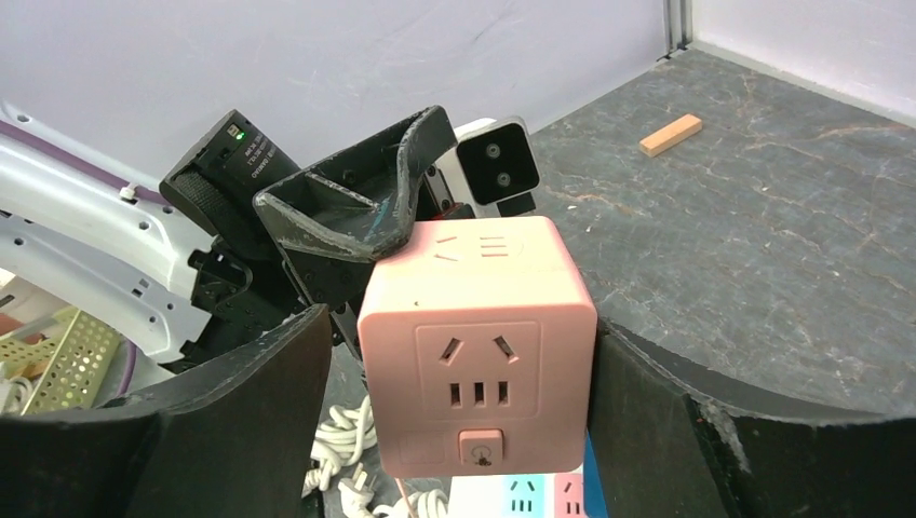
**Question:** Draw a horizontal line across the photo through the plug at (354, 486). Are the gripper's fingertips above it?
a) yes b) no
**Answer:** a

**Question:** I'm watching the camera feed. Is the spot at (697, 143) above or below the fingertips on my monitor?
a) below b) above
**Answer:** b

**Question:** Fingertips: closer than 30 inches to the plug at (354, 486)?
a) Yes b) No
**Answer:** a

